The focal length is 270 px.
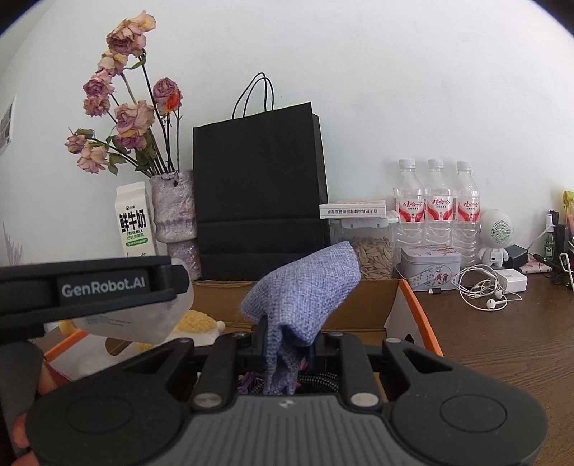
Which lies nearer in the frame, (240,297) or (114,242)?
(240,297)

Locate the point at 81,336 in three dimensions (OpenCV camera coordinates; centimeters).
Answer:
(-21.6, 8.1, 20.9)

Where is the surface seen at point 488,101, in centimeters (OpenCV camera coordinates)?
(44.7, -34.9, 38.6)

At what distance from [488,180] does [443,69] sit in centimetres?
26.4

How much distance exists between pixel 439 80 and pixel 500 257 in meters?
0.399

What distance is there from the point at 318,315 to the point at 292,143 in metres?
0.386

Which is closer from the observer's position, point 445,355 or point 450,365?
point 450,365

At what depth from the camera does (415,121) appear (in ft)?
1.482

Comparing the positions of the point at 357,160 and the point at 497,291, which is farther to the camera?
the point at 357,160

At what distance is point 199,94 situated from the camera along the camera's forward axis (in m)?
0.541

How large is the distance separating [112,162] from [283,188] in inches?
15.12

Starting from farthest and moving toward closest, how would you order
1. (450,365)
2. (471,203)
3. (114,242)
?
1. (114,242)
2. (471,203)
3. (450,365)

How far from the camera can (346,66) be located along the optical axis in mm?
451

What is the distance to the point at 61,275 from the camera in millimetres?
62

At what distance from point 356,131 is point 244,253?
1.105ft

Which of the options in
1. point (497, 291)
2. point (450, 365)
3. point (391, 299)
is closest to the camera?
point (450, 365)

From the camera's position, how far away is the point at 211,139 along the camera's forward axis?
468 millimetres

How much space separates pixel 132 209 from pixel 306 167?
0.363 meters

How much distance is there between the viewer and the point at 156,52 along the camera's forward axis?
1.724ft

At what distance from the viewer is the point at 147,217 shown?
50.2cm

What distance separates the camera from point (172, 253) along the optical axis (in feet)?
1.819

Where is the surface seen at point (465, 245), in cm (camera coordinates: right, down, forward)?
(36.0, -2.7, 45.2)

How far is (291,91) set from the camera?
1.628ft
